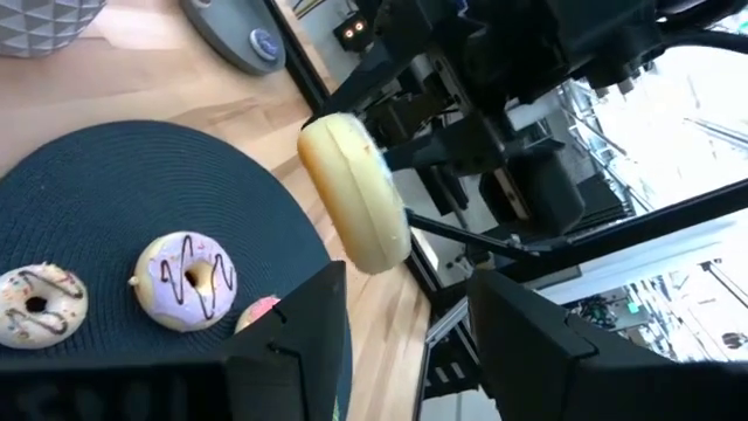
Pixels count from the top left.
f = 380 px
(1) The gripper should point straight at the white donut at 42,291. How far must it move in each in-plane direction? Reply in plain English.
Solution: 21.1 cm to the left and 6.5 cm down, roughly.
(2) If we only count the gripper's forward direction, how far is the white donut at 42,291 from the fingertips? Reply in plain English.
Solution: 9.8 cm along the approach axis.
